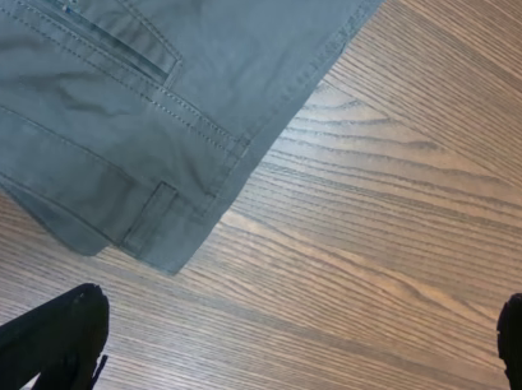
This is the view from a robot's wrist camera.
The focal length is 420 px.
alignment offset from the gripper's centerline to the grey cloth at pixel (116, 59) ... left 10.5 cm / up 2.3 cm
